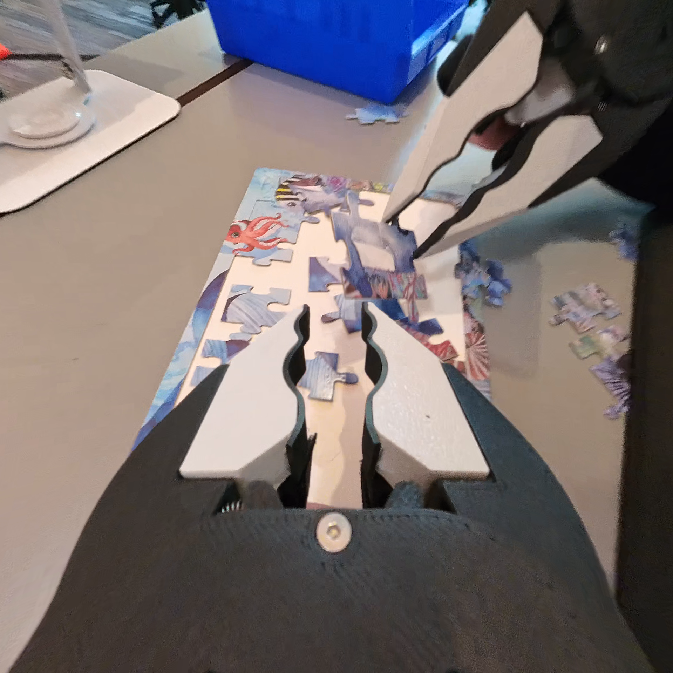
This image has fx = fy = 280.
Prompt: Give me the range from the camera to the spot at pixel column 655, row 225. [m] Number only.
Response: 0.26

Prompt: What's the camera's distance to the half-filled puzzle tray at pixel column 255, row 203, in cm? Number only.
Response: 26

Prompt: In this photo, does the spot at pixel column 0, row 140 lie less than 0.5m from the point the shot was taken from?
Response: yes

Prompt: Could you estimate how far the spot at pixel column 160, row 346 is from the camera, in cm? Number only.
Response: 19

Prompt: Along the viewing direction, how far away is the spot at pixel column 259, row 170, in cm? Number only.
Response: 29

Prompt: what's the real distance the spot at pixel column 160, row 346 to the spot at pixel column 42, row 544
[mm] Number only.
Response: 114

